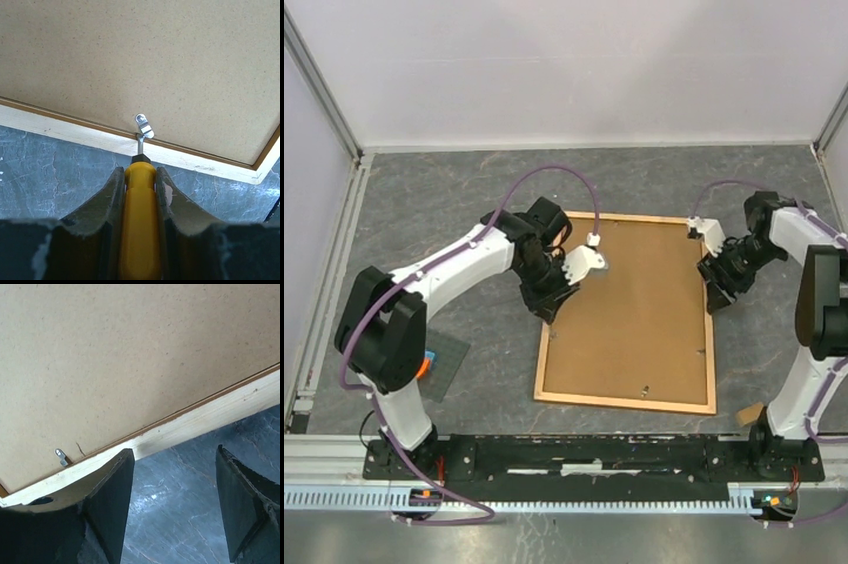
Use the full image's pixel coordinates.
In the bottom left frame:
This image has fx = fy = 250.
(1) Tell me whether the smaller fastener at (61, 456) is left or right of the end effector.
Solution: left
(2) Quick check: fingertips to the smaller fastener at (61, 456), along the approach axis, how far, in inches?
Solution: 1.3 inches
